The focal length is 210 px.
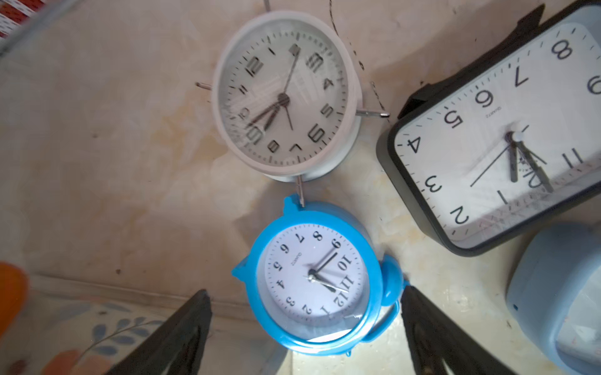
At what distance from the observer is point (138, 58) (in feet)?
0.739

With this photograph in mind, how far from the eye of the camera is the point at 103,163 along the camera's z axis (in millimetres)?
237

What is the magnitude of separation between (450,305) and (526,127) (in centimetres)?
13.7

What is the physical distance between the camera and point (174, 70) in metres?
0.218

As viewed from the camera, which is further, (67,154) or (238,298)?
(67,154)

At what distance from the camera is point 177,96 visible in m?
0.218

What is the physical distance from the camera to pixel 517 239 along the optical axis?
166 mm

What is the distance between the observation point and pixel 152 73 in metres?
0.223

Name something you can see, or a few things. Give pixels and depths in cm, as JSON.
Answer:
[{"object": "white round clock", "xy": [286, 93], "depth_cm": 15.4}, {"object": "black-framed square clock", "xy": [501, 136], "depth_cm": 14.0}, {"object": "round blue twin-bell clock", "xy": [318, 286], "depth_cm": 17.0}]

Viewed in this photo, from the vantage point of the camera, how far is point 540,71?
132 millimetres

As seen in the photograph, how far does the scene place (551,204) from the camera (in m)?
0.132

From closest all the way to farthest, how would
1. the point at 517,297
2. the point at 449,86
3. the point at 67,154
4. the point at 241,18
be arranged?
1. the point at 449,86
2. the point at 517,297
3. the point at 241,18
4. the point at 67,154

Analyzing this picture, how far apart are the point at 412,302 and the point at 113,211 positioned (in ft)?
0.980

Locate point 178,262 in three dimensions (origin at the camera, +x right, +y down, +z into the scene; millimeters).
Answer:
(-131, 77, 223)

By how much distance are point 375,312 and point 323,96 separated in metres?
0.148

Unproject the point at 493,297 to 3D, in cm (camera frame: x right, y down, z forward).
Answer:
(15.5, 8.6, 17.1)

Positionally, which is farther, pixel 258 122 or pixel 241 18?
pixel 241 18
